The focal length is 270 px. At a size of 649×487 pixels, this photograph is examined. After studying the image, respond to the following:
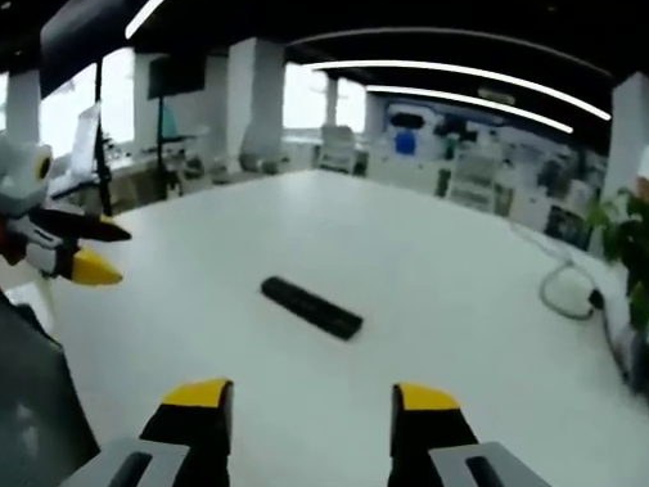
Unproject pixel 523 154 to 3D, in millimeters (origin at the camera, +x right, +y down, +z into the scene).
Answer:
(2825, -1260, 2940)

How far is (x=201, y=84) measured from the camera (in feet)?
4.96

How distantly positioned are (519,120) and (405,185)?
2690 millimetres

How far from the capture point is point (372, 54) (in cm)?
370.6

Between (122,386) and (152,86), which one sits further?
(152,86)

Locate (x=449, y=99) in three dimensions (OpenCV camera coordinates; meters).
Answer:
(2.082, -2.371, 3.702)

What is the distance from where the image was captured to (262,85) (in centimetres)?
341.0

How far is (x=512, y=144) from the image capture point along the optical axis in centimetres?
303.0

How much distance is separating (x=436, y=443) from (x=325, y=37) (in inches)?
181.03

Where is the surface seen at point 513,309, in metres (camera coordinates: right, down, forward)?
(0.326, 0.109, 0.376)

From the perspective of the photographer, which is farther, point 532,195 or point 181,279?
point 532,195

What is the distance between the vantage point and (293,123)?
4.11 m

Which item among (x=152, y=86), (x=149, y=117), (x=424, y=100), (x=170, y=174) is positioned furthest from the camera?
(x=424, y=100)

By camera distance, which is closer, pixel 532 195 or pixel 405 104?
pixel 532 195

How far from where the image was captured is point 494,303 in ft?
1.27

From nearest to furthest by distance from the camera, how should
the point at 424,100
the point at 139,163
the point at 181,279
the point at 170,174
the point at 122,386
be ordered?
the point at 122,386 < the point at 181,279 < the point at 139,163 < the point at 170,174 < the point at 424,100

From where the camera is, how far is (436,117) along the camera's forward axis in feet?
12.41

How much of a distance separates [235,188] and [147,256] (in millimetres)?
502

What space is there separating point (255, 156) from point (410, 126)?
2.87 meters

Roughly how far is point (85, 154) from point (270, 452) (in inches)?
35.32

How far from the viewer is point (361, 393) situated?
236mm

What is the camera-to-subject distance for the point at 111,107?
2295mm

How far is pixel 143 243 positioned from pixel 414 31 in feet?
13.57
